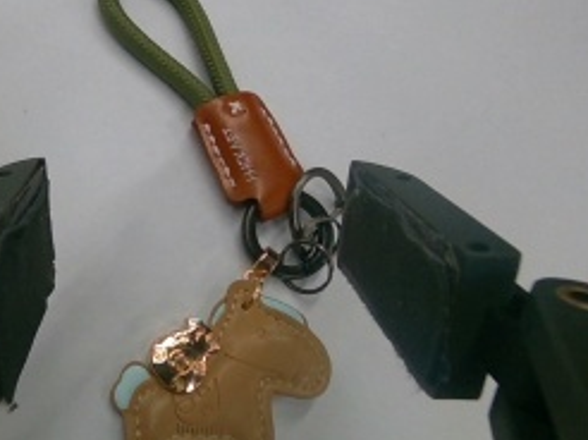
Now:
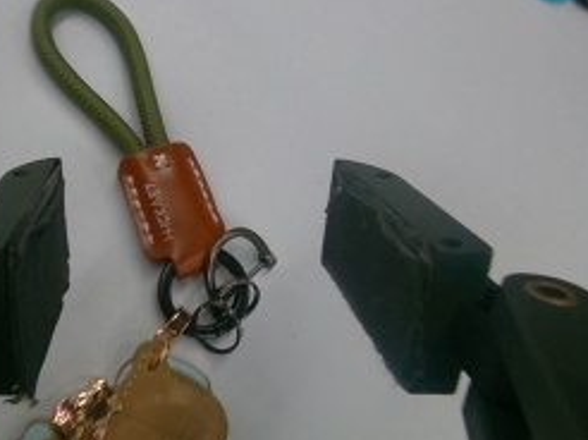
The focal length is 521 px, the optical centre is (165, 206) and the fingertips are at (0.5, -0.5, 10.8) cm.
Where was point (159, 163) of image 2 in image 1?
[235, 110]
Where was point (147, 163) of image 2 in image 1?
[223, 110]
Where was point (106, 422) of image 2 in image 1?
[205, 360]
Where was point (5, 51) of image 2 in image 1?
[74, 19]
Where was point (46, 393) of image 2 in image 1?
[138, 338]
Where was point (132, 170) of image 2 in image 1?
[209, 117]
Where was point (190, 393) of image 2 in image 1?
[287, 330]
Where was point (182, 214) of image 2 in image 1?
[261, 157]
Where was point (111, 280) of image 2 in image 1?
[193, 227]
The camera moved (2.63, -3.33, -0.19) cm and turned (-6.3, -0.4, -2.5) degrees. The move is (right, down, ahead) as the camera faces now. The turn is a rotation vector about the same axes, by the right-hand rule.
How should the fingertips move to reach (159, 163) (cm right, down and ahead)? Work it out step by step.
Match in image 1: (235, 110)
Lens distortion: small
With the camera's turn undone = (235, 110) rotated by (6.3, 0.4, 2.5) degrees = (246, 53)
Parallax in y = 53 − 163 = -110 px
Pixels from centre = 53 − 206 = -153 px
Depth = (focal length × move down − pixels from centre × move ahead) / parallax = (521 × (-3.33) − (-153) × (-0.19)) / (-110) = (-1734.93 − 29.07) / (-110) = -1764 / (-110) = 16.0 cm
Right of the camera = (x − centre x) × depth / focal length = (159 − 165) × 16.0 / 521 = -0.2 cm
Down from the camera = (y − centre y) × depth / focal length = (163 − 206) × 16.0 / 521 = -1.3 cm
Offset = (right, down, depth) − fingertips = (-0.2, -1.3, 16.0) − (0.5, -0.5, 10.8) = (-0.7, -0.8, 5.2) cm
Between the fingers? no
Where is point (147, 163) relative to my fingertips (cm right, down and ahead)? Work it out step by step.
Match in image 1: (223, 110)
Lens distortion: small
With the camera's turn undone = (223, 110) rotated by (6.3, 0.4, 2.5) degrees = (234, 52)
Parallax in y = 52 − 163 = -111 px
Pixels from centre = 52 − 206 = -154 px
Depth = (focal length × move down − pixels from centre × move ahead) / parallax = (521 × (-3.33) − (-154) × (-0.19)) / (-111) = (-1734.93 − 29.26) / (-111) = -1764.19 / (-111) = 15.9 cm
Right of the camera = (x − centre x) × depth / focal length = (147 − 165) × 15.9 / 521 = -0.5 cm
Down from the camera = (y − centre y) × depth / focal length = (163 − 206) × 15.9 / 521 = -1.3 cm
Offset = (right, down, depth) − fingertips = (-0.5, -1.3, 15.9) − (0.5, -0.5, 10.8) = (-1.0, -0.8, 5.1) cm
Between the fingers? no
